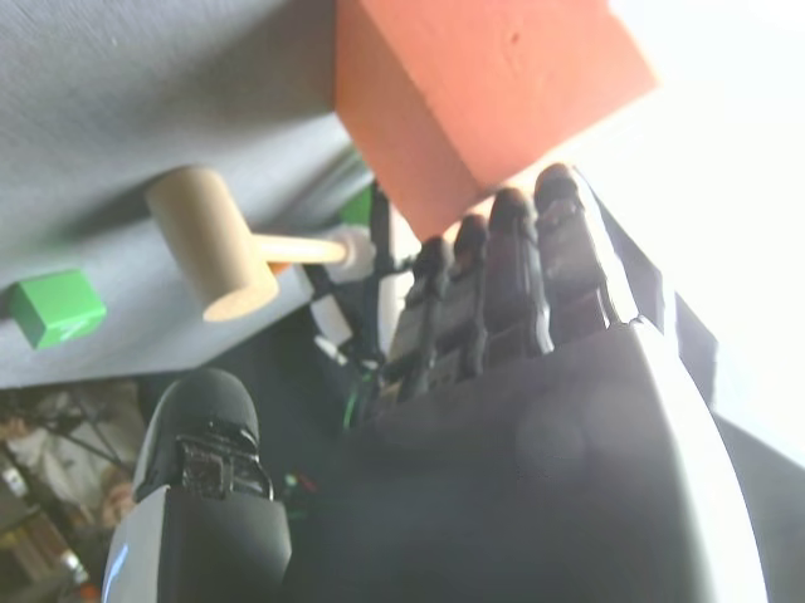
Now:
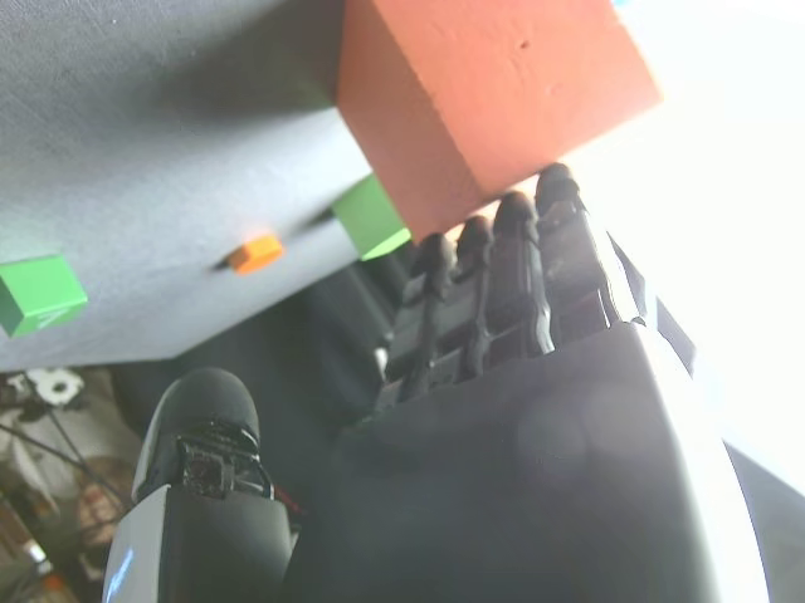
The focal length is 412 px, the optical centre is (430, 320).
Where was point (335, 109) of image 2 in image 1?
[333, 114]
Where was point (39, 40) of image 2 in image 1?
[44, 63]
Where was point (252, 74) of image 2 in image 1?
[250, 85]
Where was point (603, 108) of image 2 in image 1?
[597, 96]
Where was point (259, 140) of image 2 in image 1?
[263, 149]
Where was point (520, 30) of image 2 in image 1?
[509, 24]
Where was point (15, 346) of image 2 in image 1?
[41, 359]
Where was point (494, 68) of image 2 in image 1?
[485, 63]
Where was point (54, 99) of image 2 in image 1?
[62, 119]
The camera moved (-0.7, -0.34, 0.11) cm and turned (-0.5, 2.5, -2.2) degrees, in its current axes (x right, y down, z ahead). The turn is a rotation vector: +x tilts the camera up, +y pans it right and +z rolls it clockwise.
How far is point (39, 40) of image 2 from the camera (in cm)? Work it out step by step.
In image 1: (44, 63)
Lens distortion: too large to triangulate
Estimated depth ≈ 11.9 cm
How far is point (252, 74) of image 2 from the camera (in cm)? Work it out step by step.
In image 1: (250, 85)
Lens distortion: small
Corrected for the turn = (250, 85) rotated by (0.5, -2.5, 2.2) degrees = (237, 68)
Parallax in x = 237 − 252 = -15 px
Pixels from centre = 237 − 430 = -193 px
Depth = (focal length × move right − pixels from centre × move ahead) / parallax = (412 × (-0.7) − (-193) × 0.11) / (-15) = (-288.4 − (-21.23)) / (-15) = -267.17 / (-15) = 17.8 cm
